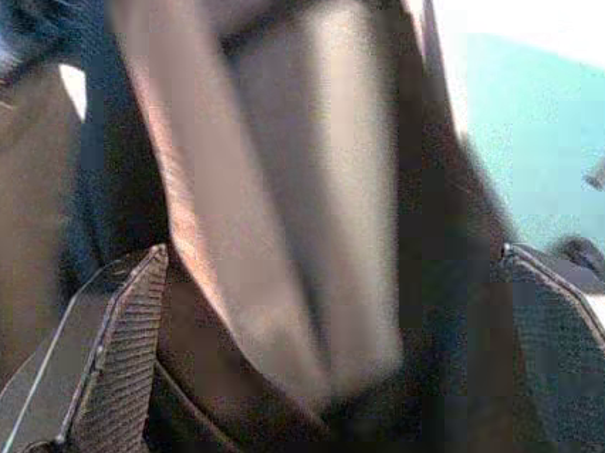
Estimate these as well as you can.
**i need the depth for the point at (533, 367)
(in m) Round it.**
0.10 m.

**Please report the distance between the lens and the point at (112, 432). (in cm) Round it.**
8 cm.

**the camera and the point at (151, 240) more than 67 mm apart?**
Yes.

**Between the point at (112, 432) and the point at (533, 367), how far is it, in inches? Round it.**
3 in.

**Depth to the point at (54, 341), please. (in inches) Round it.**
3 in.

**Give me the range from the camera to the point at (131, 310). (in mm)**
90 mm.

